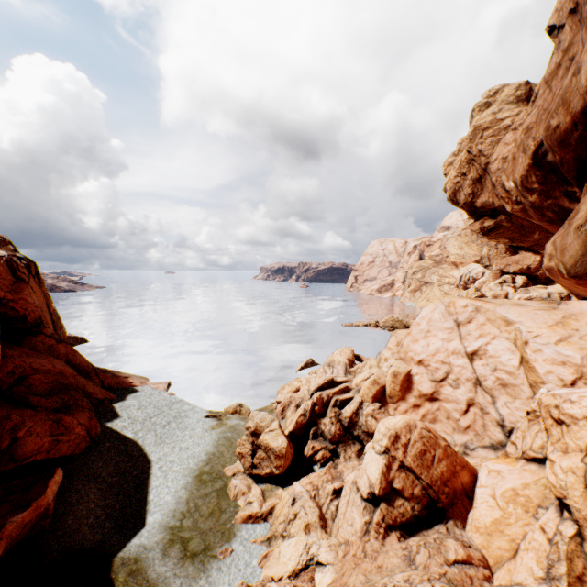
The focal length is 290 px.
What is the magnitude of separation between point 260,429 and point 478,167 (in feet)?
141

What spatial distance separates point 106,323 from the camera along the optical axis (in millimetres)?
62094

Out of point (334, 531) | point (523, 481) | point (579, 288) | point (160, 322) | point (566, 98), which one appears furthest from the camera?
point (160, 322)

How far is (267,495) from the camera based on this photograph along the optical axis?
48.9ft

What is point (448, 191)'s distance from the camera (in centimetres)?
4475

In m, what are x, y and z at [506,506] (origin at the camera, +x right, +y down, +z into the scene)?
(7.41, 7.41, 10.20)

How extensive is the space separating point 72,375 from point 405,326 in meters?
54.4

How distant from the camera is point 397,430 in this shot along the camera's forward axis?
38.9 feet

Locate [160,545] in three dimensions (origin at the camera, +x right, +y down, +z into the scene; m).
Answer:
(-5.36, 10.19, 11.88)

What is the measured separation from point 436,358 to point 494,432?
4.10 m

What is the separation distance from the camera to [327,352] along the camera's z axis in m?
43.2

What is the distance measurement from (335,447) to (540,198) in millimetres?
15791

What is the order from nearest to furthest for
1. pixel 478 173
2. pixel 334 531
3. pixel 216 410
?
pixel 334 531 → pixel 216 410 → pixel 478 173

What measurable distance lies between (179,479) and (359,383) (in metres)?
11.9

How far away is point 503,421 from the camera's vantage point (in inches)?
520

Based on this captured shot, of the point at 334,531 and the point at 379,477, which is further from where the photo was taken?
the point at 334,531

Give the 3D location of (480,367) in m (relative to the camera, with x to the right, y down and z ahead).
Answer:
(9.12, 3.61, 14.34)

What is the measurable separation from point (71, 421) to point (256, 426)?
35.0 ft

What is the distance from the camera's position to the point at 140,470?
16.1 m

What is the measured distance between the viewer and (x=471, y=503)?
11117 millimetres

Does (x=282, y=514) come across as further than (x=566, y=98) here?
Yes

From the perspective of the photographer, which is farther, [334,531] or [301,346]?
[301,346]

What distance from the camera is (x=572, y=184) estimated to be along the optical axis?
33.3 ft
